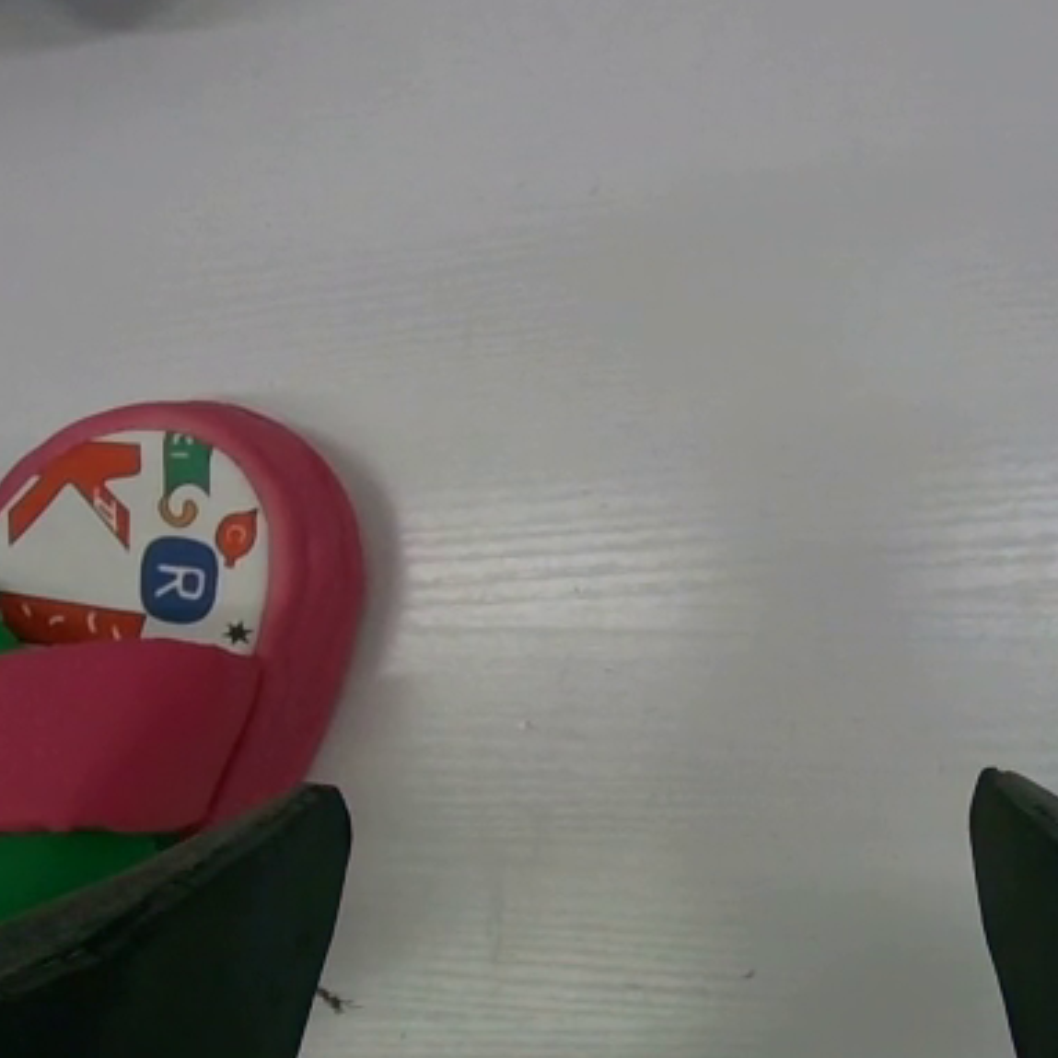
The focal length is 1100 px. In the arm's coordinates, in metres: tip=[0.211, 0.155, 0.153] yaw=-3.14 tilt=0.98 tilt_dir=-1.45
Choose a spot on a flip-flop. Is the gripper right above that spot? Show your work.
Flip-flop: pixel (89, 683)
Going straight down, the gripper lands at: (760, 785)
Error right in the image ≈ -0.137 m
Error up in the image ≈ 0.024 m
Image right, in the arm's axes = (cos(yaw), sin(yaw)) = (cos(-3.14), sin(-3.14)) = (-1.000, -0.002)
Image up, in the arm's axes = (-sin(yaw), cos(yaw)) = (0.002, -1.000)
Move = error right × image right + error up × image up = -0.137 × (-1.000, -0.002) + 0.024 × (0.002, -1.000) = (0.137, -0.024) m
New position = tip + move = (0.211, 0.155) + (0.137, -0.024) = (0.348, 0.131) m
Distance to move = √(0.137² + (-0.024)²) = 0.139 m
Lined up (within 0.02 m)? 0.139 ≥ 0.02, so no
